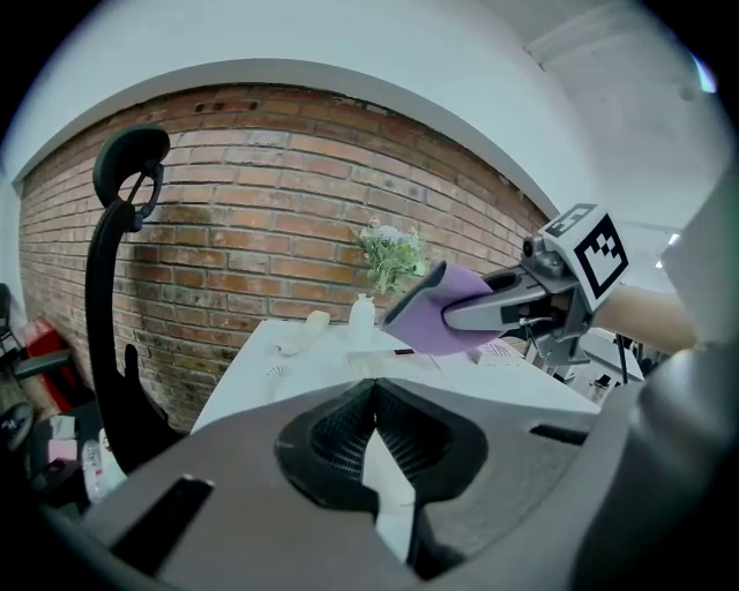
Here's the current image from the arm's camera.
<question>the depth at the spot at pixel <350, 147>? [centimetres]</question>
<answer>41.3 centimetres.</answer>
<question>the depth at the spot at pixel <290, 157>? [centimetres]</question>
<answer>37.8 centimetres.</answer>
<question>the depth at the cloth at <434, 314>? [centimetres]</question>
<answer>18.6 centimetres.</answer>
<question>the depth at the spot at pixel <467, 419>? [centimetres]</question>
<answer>5.3 centimetres.</answer>
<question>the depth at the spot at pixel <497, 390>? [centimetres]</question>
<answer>31.1 centimetres.</answer>
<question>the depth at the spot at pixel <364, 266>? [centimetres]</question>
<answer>51.0 centimetres.</answer>
